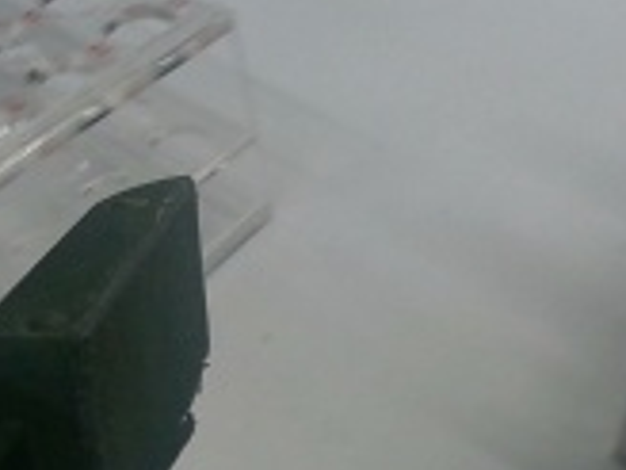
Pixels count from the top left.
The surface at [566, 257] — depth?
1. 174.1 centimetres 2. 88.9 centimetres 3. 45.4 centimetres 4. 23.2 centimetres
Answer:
4. 23.2 centimetres
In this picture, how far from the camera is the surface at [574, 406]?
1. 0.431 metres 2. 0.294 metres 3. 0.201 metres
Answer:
3. 0.201 metres
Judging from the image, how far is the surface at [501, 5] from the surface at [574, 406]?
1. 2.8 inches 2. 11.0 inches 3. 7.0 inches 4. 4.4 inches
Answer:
3. 7.0 inches
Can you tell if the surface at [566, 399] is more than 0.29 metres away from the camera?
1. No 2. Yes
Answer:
1. No
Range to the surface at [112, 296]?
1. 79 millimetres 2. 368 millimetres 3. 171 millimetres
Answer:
1. 79 millimetres
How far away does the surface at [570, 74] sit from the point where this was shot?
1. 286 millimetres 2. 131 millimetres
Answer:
1. 286 millimetres
